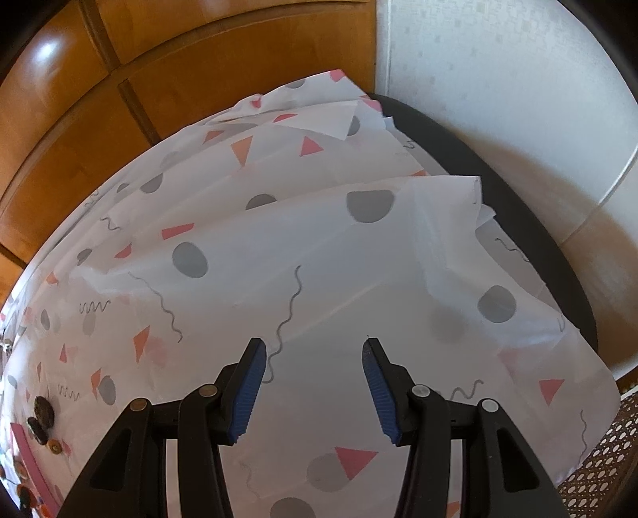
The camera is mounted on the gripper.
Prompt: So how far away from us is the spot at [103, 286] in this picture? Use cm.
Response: The range from the camera to the spot at [103, 286] is 19.2 cm.

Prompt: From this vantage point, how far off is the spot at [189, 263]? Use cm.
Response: The spot at [189, 263] appears at a camera distance of 16.9 cm.

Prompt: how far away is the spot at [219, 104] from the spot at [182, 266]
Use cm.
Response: The spot at [219, 104] lies at a distance from the spot at [182, 266] of about 25.6 cm.

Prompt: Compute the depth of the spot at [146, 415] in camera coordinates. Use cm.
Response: The range from the camera to the spot at [146, 415] is 5.8 cm.

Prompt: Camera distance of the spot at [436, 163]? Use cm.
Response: The spot at [436, 163] appears at a camera distance of 22.8 cm.

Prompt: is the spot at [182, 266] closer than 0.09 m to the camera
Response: no

